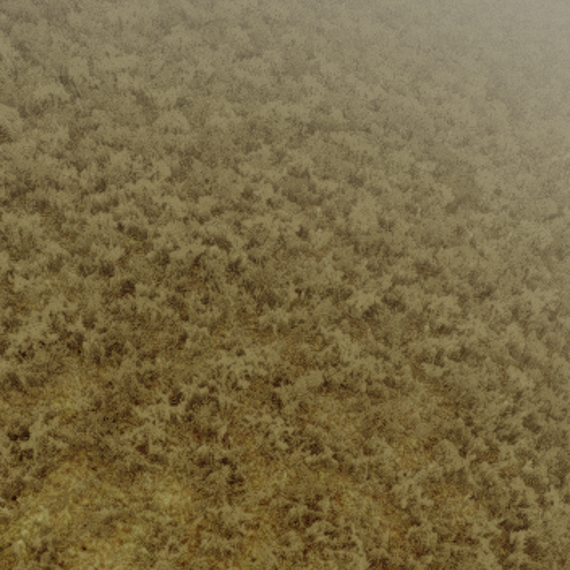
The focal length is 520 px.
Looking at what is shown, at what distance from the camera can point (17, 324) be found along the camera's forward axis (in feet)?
24.6

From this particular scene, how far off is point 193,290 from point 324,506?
144 inches

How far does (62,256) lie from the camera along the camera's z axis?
8.30 metres

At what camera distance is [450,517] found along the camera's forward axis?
6.35 m

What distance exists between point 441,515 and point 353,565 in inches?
61.8

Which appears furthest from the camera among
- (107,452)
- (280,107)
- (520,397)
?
(280,107)

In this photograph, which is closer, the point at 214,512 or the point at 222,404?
the point at 214,512

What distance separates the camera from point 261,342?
7797 millimetres

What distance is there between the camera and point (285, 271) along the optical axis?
8642 millimetres

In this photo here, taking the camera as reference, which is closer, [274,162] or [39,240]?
[39,240]

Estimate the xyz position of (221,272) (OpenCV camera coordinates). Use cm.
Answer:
(-94, -14, 830)

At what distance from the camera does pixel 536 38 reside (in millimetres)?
20650

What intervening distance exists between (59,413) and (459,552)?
5283 mm

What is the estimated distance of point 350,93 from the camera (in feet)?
46.0

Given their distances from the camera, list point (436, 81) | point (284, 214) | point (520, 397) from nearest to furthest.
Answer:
point (520, 397) < point (284, 214) < point (436, 81)

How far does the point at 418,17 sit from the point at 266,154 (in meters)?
12.1

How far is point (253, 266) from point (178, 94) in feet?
16.4

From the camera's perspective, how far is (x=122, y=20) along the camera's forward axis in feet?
43.9

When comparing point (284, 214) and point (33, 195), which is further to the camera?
point (284, 214)

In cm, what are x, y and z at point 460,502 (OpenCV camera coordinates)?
(243, 301, 663)

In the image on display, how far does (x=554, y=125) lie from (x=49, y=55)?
13.3m

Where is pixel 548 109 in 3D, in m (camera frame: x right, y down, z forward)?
(8.49, -5.57, 16.32)

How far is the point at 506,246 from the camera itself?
10923 mm
